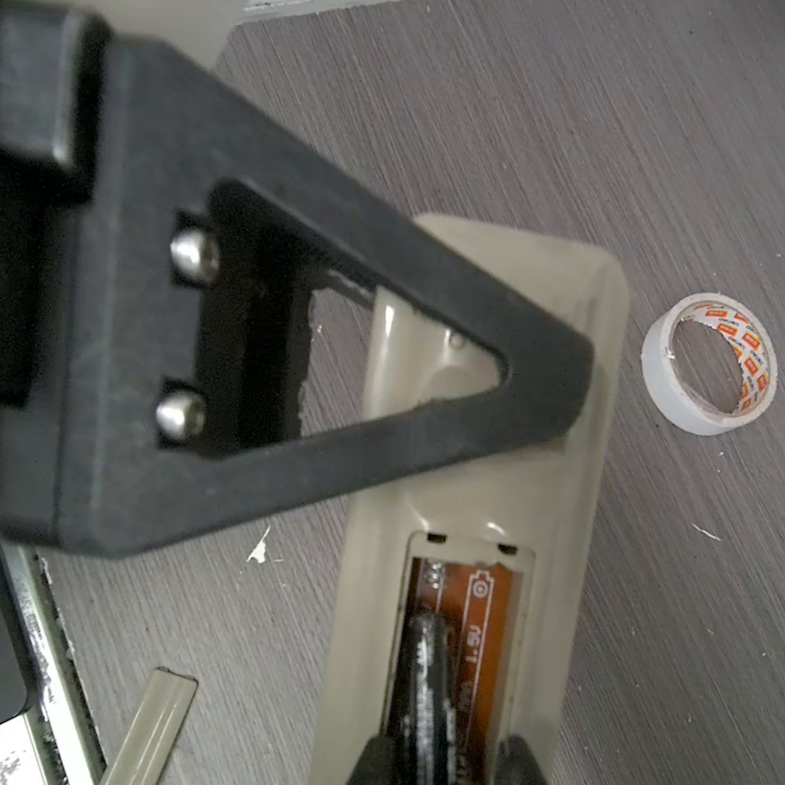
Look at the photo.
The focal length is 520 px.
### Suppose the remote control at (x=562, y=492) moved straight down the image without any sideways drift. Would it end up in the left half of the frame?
No.

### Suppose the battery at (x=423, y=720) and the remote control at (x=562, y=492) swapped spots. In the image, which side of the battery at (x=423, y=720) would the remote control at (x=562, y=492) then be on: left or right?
Left.

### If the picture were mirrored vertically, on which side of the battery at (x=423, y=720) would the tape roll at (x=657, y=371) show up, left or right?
Right.

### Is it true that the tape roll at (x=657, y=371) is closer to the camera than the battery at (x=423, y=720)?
No.

